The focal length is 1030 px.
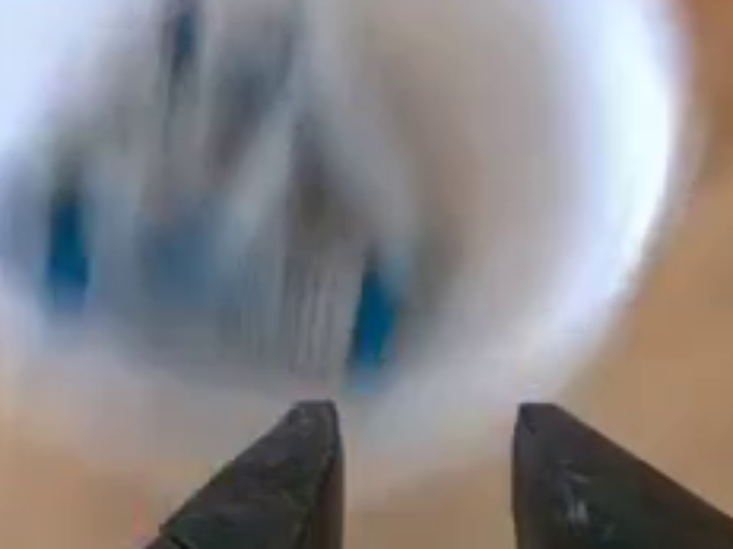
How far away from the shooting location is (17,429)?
0.877 ft

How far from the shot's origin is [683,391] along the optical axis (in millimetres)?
307

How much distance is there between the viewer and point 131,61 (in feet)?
0.83

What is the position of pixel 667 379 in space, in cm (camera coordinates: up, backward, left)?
(-3.1, -30.7, -8.9)

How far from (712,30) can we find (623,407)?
13.1 centimetres

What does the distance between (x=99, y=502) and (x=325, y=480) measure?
198mm

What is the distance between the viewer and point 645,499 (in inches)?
3.20

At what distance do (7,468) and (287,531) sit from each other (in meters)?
0.21

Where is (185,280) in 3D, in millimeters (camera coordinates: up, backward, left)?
(-2, -241, 43)

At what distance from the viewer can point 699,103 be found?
33.2 cm

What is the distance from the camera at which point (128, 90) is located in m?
0.25

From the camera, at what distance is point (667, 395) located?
1.004 feet

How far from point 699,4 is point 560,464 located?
0.950 ft

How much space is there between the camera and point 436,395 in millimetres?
182

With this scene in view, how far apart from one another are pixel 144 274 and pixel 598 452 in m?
0.17

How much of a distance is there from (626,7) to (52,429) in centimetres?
17.6

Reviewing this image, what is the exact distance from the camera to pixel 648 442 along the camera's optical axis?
11.86 inches

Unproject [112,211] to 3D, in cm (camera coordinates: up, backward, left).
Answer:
(1.5, -24.4, 6.1)
